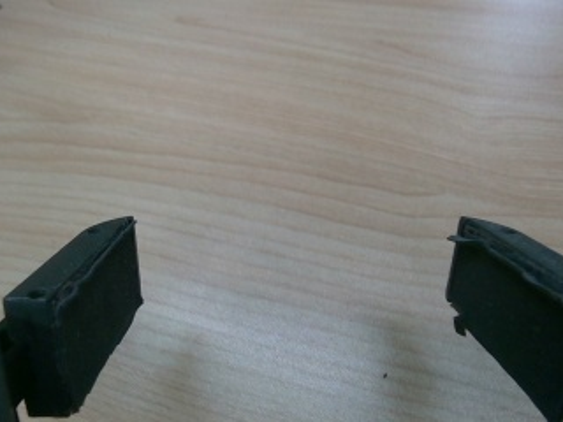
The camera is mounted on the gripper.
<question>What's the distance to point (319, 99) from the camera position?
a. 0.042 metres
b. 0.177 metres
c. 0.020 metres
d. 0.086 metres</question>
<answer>b. 0.177 metres</answer>
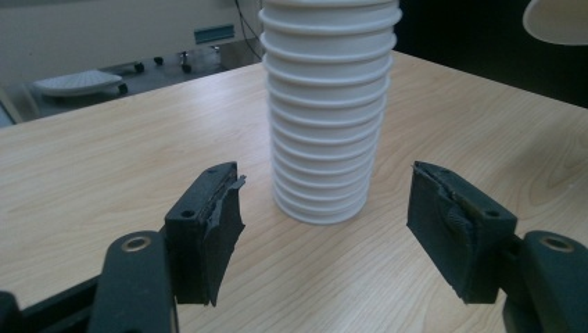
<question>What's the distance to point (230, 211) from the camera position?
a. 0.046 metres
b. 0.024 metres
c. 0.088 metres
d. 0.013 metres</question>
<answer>c. 0.088 metres</answer>
